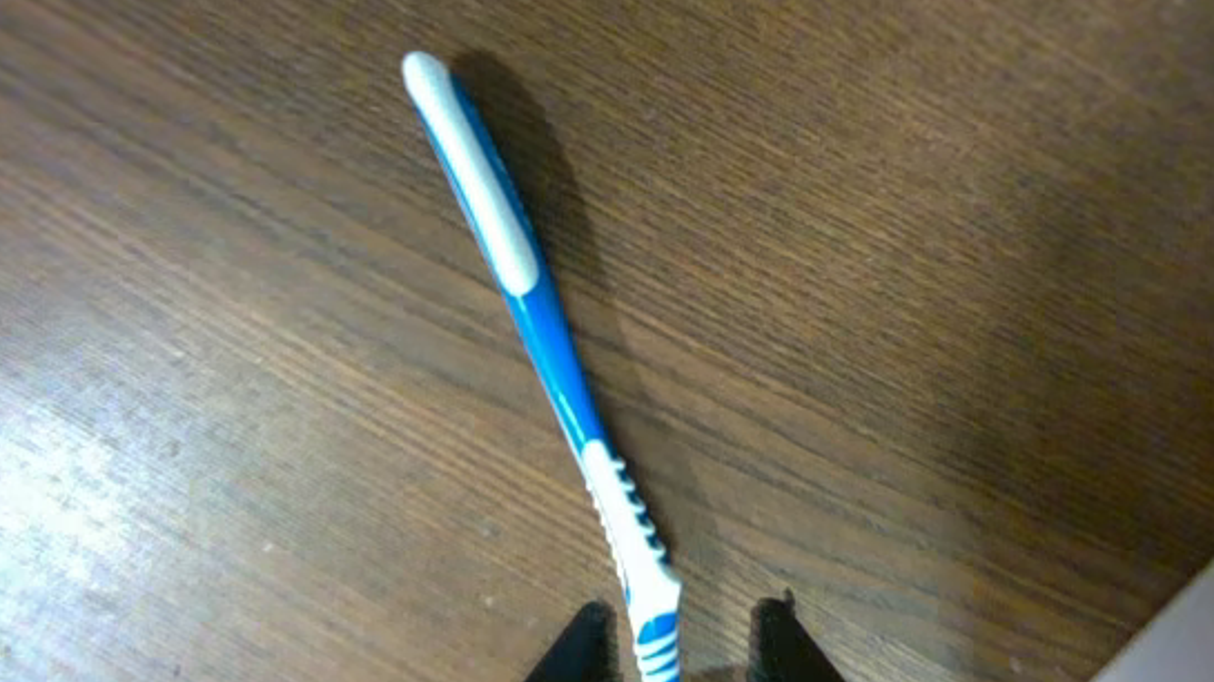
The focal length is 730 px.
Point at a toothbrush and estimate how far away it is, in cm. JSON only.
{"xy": [457, 134], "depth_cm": 13.5}
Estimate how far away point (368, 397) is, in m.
0.154
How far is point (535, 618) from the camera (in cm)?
15.8
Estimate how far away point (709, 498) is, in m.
0.154
